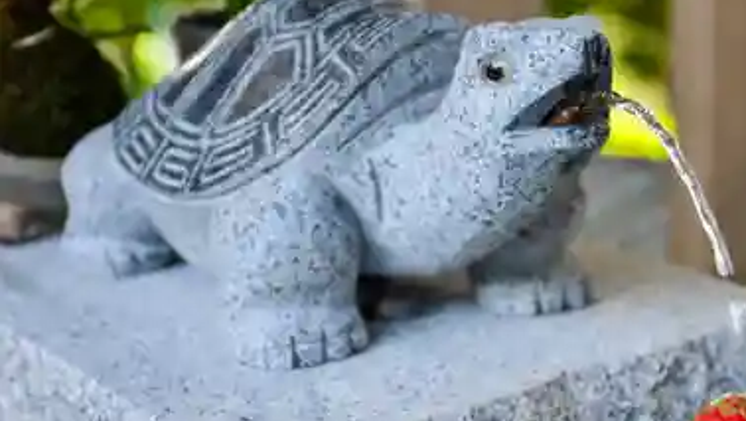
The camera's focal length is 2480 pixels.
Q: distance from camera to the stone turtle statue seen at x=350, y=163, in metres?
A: Maybe 1.39m.
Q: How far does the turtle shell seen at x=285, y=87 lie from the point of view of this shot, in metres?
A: Roughly 1.40m.
